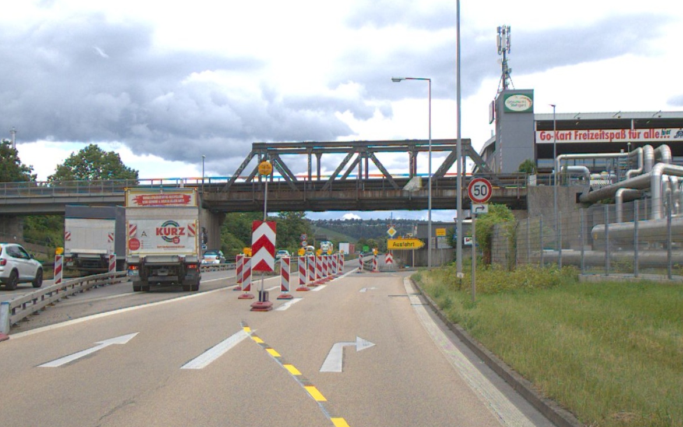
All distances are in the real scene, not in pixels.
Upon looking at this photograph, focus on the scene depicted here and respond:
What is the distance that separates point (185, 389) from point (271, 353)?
3.73m

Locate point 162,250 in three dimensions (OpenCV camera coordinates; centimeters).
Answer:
(-618, 121, 3243)

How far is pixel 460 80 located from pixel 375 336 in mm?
18955

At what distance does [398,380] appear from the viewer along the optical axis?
1125cm

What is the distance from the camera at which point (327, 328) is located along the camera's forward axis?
1867 cm

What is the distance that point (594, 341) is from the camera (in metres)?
13.3

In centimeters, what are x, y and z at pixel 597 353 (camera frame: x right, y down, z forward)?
(320, 166, 1173)

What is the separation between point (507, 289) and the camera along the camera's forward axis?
96.8 ft

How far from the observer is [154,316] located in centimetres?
2130

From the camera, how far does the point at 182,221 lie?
32.6 m

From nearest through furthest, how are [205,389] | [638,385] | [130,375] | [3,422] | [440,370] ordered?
1. [3,422]
2. [638,385]
3. [205,389]
4. [130,375]
5. [440,370]

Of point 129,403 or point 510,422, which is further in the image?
point 129,403

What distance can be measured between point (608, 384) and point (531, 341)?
174 inches

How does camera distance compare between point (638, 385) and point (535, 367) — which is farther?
point (535, 367)

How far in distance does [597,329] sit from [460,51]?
20.7 meters

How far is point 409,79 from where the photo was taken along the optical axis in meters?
56.7

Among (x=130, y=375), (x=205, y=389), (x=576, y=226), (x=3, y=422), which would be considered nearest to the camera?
(x=3, y=422)

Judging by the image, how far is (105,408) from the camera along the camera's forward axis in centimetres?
911

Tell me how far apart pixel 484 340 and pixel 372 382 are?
396 cm

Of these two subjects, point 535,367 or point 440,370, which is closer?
point 535,367

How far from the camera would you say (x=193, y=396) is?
9.75 meters

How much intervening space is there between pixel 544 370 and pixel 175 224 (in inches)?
926

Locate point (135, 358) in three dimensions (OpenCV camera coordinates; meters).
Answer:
(-2.91, 1.95, 13.25)
